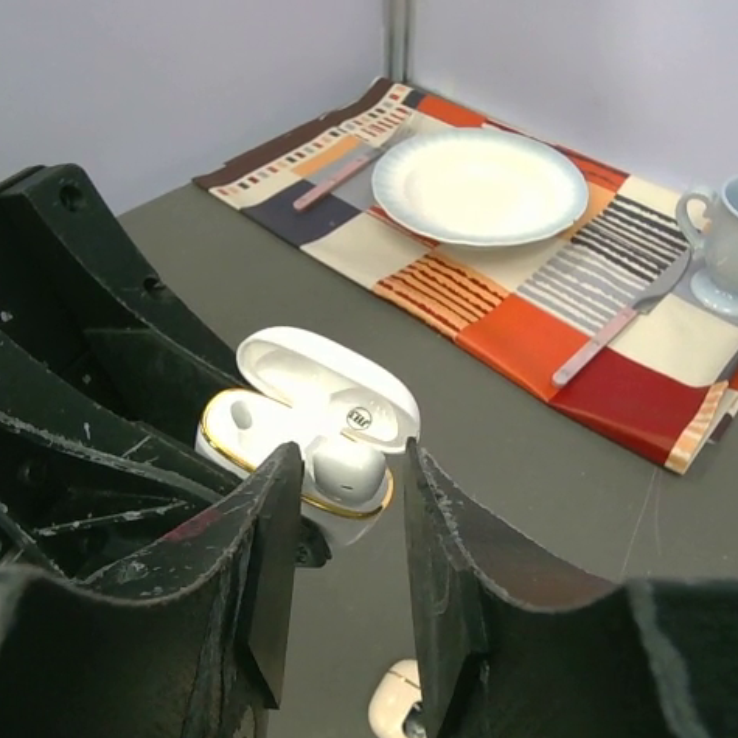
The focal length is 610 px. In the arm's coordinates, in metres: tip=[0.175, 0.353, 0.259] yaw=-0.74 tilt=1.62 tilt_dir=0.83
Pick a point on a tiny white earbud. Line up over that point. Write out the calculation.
Tiny white earbud: pixel (345, 466)
Where the gripper would land: (352, 465)
Gap right in the picture ≈ -0.001 m
Gap up in the picture ≈ 0.000 m
Picture right, in the arm's axes = (cos(yaw), sin(yaw)) = (cos(-0.74), sin(-0.74)) = (0.738, -0.674)
Picture up, in the arm's axes = (-sin(yaw), cos(yaw)) = (0.674, 0.738)
Move = gap right · picture right + gap up · picture up = -0.001 · (0.738, -0.674) + 0.000 · (0.674, 0.738) = (-0.001, 0.001) m
New position = tip + move = (0.175, 0.353) + (-0.001, 0.001) = (0.174, 0.354) m
Length of the move = √((-0.001)² + 0.001²) = 0.001 m
Lined up before the move (within 0.02 m)? 0.001 < 0.02, so yes
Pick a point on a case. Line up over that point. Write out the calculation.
Case: pixel (322, 389)
Where the gripper would land: (352, 465)
Gap right in the picture ≈ -0.008 m
Gap up in the picture ≈ 0.022 m
Picture right, in the arm's axes = (cos(yaw), sin(yaw)) = (cos(-0.74), sin(-0.74)) = (0.738, -0.674)
Picture up, in the arm's axes = (-sin(yaw), cos(yaw)) = (0.674, 0.738)
Move = gap right · picture right + gap up · picture up = -0.008 · (0.738, -0.674) + 0.022 · (0.674, 0.738) = (0.009, 0.022) m
New position = tip + move = (0.175, 0.353) + (0.009, 0.022) = (0.184, 0.375) m
Length of the move = √(0.009² + 0.022²) = 0.024 m
Lined up before the move (within 0.02 m)? 0.024 ≥ 0.02, so no
